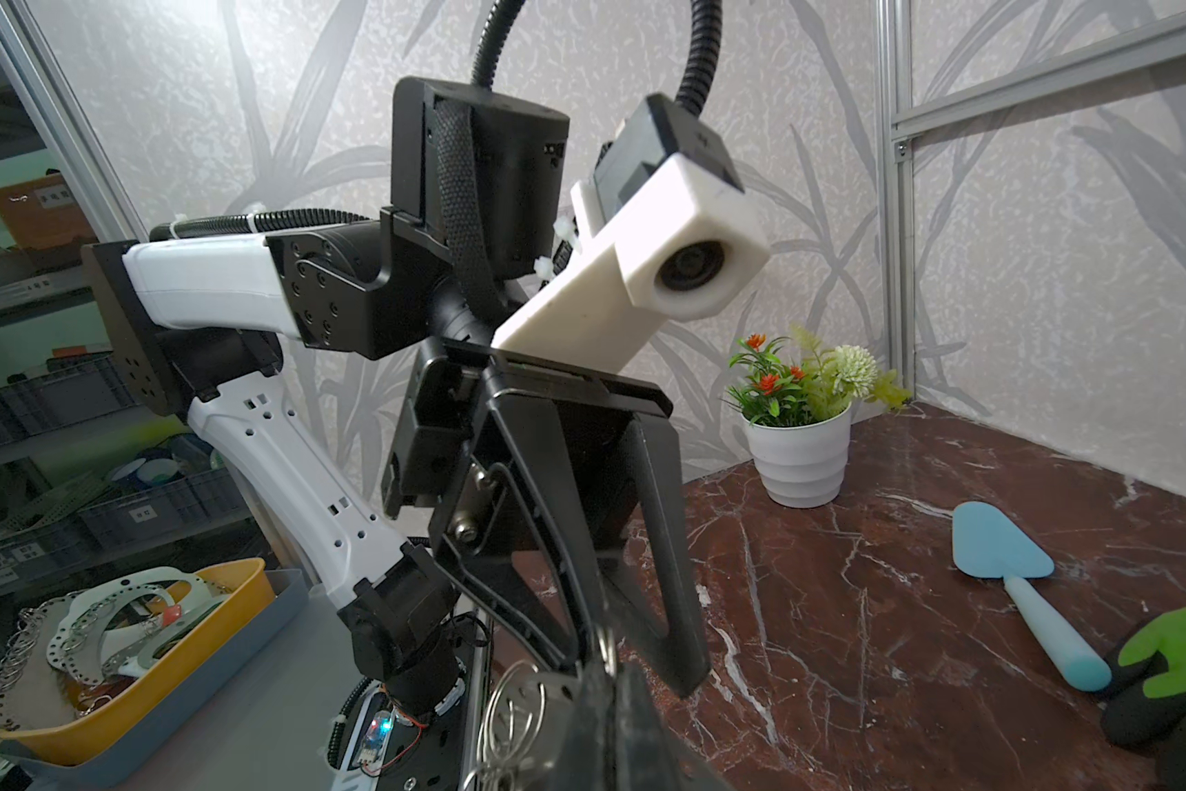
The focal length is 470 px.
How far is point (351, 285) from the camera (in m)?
0.22
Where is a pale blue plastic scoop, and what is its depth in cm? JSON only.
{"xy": [994, 549], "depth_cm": 44.0}
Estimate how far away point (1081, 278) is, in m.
0.52
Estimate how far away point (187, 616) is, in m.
0.61
